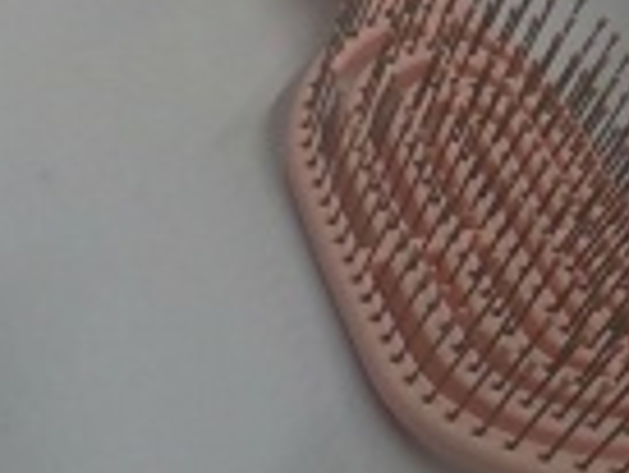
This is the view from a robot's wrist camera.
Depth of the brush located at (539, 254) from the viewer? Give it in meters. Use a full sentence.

Along the camera's viewing axis, the brush located at (539, 254) is 0.201 m out.

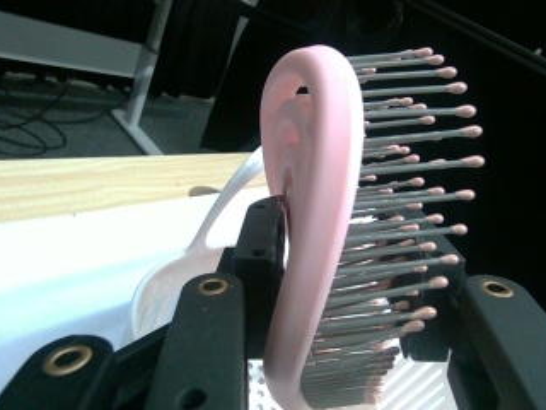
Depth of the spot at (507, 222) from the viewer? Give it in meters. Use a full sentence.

Along the camera's viewing axis, the spot at (507, 222) is 1.126 m out.

